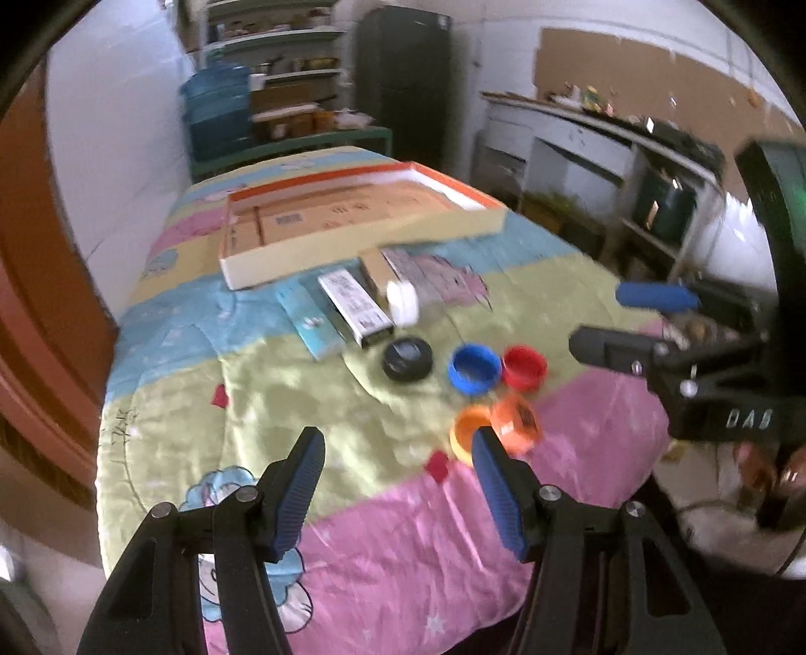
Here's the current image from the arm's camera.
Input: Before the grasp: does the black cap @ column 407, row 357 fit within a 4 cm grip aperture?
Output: Yes.
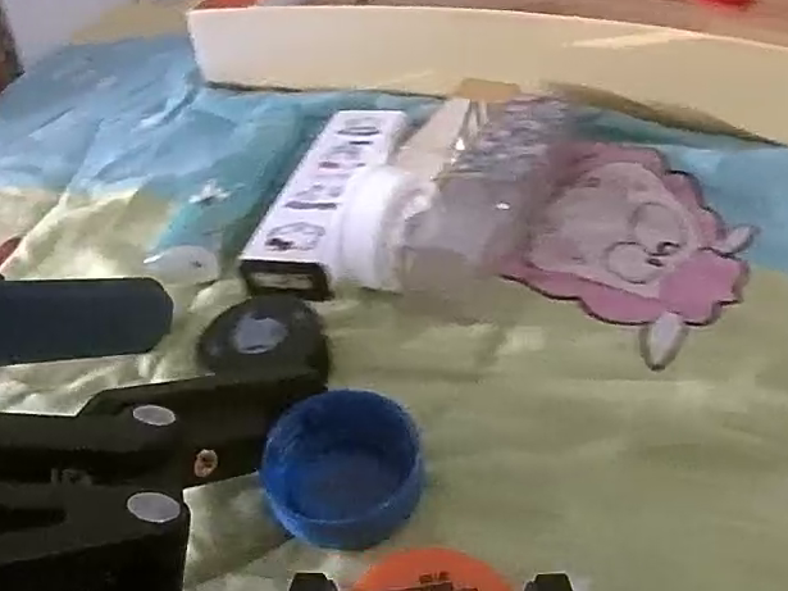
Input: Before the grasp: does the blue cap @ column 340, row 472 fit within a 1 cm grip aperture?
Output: No.
